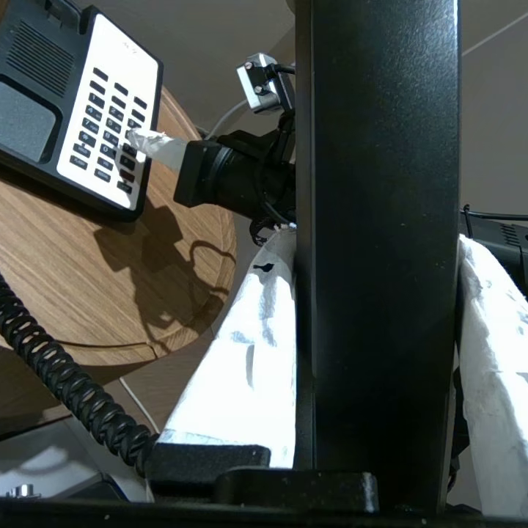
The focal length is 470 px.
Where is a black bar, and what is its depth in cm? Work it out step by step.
Location: (378, 57)
Edges: (297, 255), (456, 255)
Size in pixels = 456 - 297 = 159 px
True size ≈ 3.7 cm
Depth = focal length · true size / size in pixels = 470 · 3.7 / 159 = 10.9 cm
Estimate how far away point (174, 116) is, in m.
0.585
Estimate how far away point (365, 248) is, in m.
0.108
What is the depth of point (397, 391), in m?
0.113
